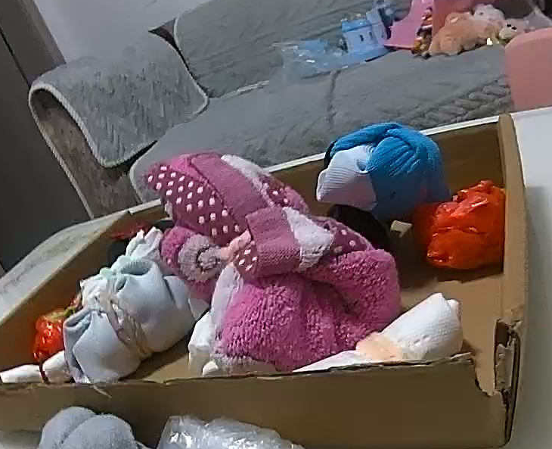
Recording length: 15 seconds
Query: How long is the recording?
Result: The recording is 15 seconds long.
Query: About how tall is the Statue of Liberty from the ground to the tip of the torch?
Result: It is about 93 meters tall, including the pedestal.
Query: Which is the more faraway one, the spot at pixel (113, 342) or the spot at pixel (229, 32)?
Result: The spot at pixel (229, 32)
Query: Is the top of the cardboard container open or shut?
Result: Open at the top
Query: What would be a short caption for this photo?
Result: Colorful bundles in a shallow box near a gray sofa
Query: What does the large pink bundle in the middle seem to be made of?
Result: It seems to be made of soft, fuzzy knitted fabric.
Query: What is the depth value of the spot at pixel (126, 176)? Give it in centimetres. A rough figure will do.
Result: Roughly 148 cm
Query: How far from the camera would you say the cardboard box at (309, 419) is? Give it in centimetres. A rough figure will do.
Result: Roughly 18 cm
